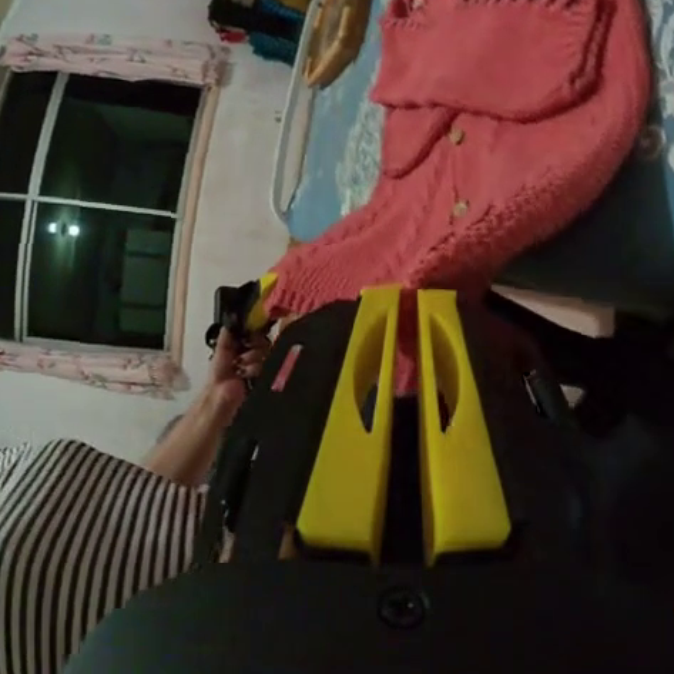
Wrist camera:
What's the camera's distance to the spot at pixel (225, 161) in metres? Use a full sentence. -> The distance from the camera to the spot at pixel (225, 161) is 5.2 m.
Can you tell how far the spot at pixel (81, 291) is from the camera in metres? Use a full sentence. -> Seen from the camera, the spot at pixel (81, 291) lies at a depth of 5.5 m.
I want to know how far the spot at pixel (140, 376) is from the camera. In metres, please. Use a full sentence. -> The spot at pixel (140, 376) has a depth from the camera of 5.5 m.
